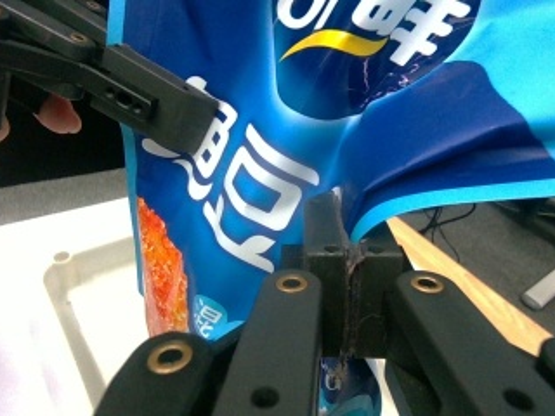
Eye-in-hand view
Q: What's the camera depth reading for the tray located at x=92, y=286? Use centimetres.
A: The camera is 37.3 cm from the tray located at x=92, y=286.
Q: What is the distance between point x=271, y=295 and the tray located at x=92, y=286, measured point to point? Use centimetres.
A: 35.9 cm or so.
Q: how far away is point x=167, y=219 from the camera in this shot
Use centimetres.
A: Point x=167, y=219 sits about 15.6 cm away.
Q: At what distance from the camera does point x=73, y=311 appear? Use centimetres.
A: Estimated at 35.0 cm.
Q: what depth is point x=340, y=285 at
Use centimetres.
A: 7.6 cm, roughly.
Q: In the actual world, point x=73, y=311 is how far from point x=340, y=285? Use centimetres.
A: Estimated: 34.7 cm.
